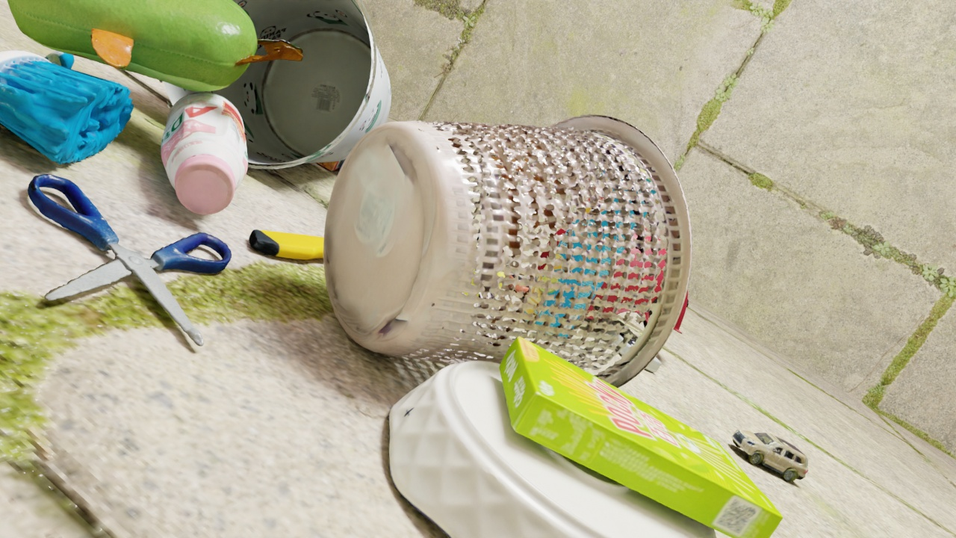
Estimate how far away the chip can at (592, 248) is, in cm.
78.2
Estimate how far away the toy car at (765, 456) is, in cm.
76.4
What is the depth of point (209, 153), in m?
0.530
